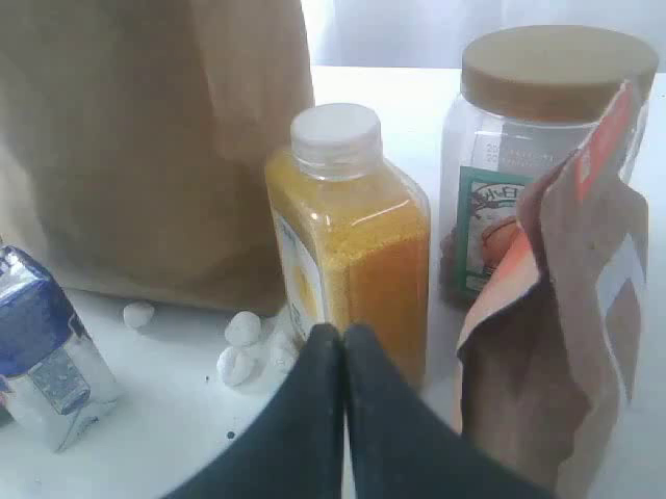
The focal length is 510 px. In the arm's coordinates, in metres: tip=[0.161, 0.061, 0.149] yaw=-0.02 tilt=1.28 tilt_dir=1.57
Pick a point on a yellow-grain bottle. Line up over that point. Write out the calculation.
Yellow-grain bottle: pixel (350, 233)
Spot straight below the gripper: below the image
Offset right in the image ≈ 0.005 m
Offset up in the image ≈ 0.095 m
Image right, in the arm's axes = (cos(yaw), sin(yaw)) = (cos(-0.02), sin(-0.02)) = (1.000, -0.020)
Image up, in the arm's axes = (-sin(yaw), cos(yaw)) = (0.020, 1.000)
Move = offset right × image right + offset up × image up = 0.005 × (1.000, -0.020) + 0.095 × (0.020, 1.000) = (0.007, 0.095) m
Target = tip + move = (0.161, 0.061) + (0.007, 0.095) = (0.168, 0.156) m
Length of the move = √(0.007² + 0.095²) = 0.095 m
Lined up before the move (within 0.02 m)? 0.095 ≥ 0.02, so no
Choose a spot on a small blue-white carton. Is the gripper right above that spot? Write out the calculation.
Small blue-white carton: pixel (43, 358)
Spot straight below the gripper: below the image
Offset right in the image ≈ -0.146 m
Offset up in the image ≈ 0.089 m
Image right, in the arm's axes = (cos(yaw), sin(yaw)) = (cos(-0.02), sin(-0.02)) = (1.000, -0.020)
Image up, in the arm's axes = (-sin(yaw), cos(yaw)) = (0.020, 1.000)
Move = offset right × image right + offset up × image up = -0.146 × (1.000, -0.020) + 0.089 × (0.020, 1.000) = (-0.144, 0.092) m
Target = tip + move = (0.161, 0.061) + (-0.144, 0.092) = (0.017, 0.153) m
Length of the move = √((-0.144)² + 0.092²) = 0.171 m
Lined up (within 0.02 m)? 0.171 ≥ 0.02, so no
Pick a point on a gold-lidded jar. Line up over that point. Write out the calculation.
Gold-lidded jar: pixel (542, 136)
Spot straight below the gripper: below the image
Offset right in the image ≈ 0.100 m
Offset up in the image ≈ 0.148 m
Image right, in the arm's axes = (cos(yaw), sin(yaw)) = (cos(-0.02), sin(-0.02)) = (1.000, -0.020)
Image up, in the arm's axes = (-sin(yaw), cos(yaw)) = (0.020, 1.000)
Move = offset right × image right + offset up × image up = 0.100 × (1.000, -0.020) + 0.148 × (0.020, 1.000) = (0.103, 0.146) m
Target = tip + move = (0.161, 0.061) + (0.103, 0.146) = (0.264, 0.207) m
Length of the move = √(0.103² + 0.146²) = 0.179 m
Lined up before the move (within 0.02 m)? 0.179 ≥ 0.02, so no
